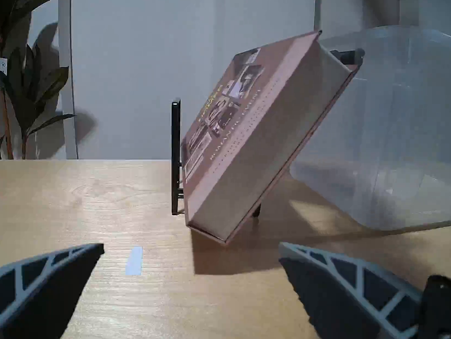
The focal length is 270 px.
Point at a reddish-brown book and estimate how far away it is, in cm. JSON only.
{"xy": [247, 137], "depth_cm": 19.2}
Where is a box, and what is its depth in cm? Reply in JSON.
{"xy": [418, 130], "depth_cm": 24.8}
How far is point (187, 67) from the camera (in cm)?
146.4
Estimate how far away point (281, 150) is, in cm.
19.5
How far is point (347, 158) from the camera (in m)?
0.33
